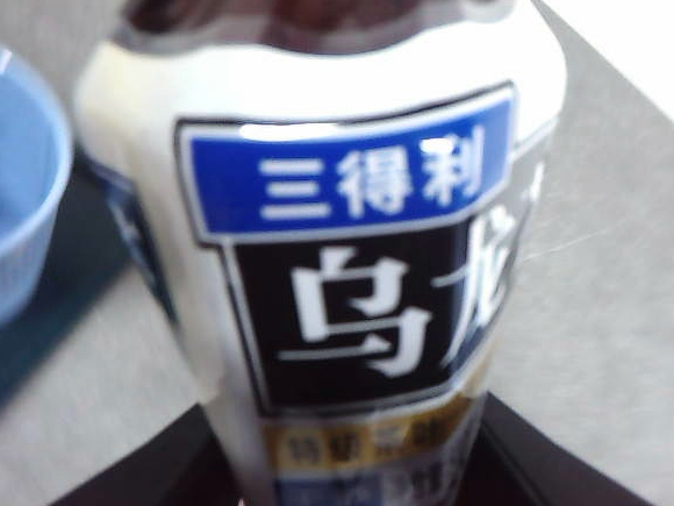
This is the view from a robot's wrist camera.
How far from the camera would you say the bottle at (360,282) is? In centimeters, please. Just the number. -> 6.1
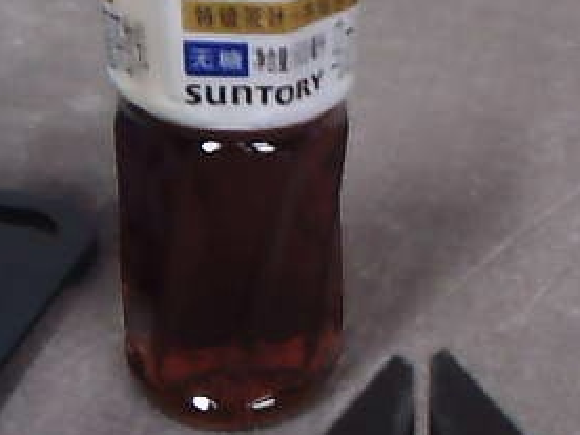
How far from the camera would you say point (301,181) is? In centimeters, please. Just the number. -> 23.0
